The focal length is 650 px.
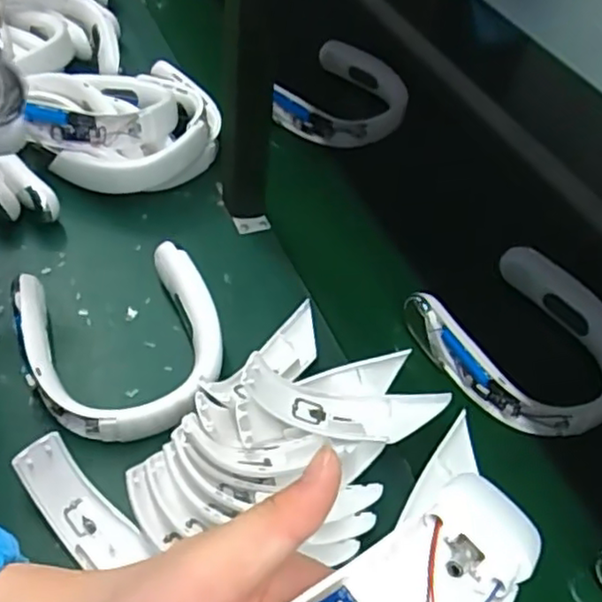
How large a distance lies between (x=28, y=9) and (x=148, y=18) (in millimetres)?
251

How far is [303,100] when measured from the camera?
0.920 meters

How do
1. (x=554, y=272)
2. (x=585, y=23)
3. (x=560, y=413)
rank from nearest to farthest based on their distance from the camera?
(x=585, y=23) < (x=560, y=413) < (x=554, y=272)

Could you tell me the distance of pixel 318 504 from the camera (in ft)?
0.667

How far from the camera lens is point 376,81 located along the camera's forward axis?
1.024m

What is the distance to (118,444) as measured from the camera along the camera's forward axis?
0.591 m

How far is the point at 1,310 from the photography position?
677 millimetres

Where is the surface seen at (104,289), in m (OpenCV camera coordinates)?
(-0.214, -0.013, 0.697)

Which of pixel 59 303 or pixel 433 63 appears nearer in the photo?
pixel 59 303

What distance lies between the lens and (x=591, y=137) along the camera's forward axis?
2058 millimetres

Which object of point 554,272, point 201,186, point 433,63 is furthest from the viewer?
point 433,63

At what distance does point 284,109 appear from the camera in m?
0.920

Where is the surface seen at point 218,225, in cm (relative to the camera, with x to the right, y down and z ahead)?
(-10.3, -9.4, 80.4)

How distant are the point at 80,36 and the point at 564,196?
74.5cm

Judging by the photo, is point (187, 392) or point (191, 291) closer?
point (187, 392)

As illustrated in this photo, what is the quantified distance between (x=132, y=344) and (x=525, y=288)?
0.447m

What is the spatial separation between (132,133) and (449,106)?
44.0 centimetres

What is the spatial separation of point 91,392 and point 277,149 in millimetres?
483

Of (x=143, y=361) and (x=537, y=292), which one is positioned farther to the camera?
(x=537, y=292)

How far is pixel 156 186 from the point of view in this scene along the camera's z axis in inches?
31.61

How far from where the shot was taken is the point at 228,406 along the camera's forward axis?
22.84 inches

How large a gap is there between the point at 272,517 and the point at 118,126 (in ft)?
2.159

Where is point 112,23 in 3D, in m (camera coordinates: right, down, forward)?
(-0.301, -0.443, 1.003)
